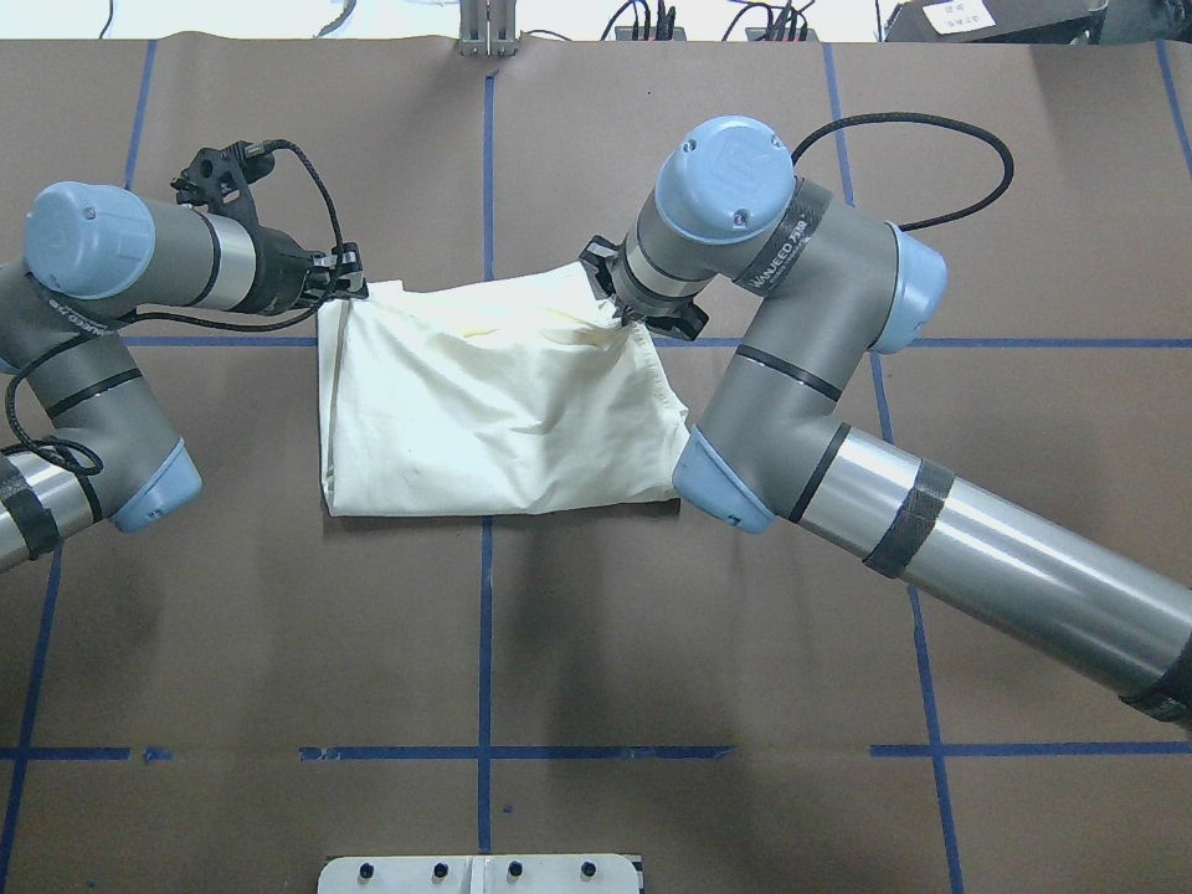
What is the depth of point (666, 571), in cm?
81.7
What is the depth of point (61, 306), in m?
0.619
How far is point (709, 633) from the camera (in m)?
0.794
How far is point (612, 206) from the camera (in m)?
0.959
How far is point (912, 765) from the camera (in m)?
0.759
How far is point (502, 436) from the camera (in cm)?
84.1
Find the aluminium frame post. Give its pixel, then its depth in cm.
(487, 27), 99.2 cm
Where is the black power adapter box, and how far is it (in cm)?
(910, 21), 112.0 cm
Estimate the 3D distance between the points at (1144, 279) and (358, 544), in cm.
87.7
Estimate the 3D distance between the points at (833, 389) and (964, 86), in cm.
68.1
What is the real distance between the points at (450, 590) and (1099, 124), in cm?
91.4
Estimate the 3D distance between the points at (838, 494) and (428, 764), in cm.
42.5
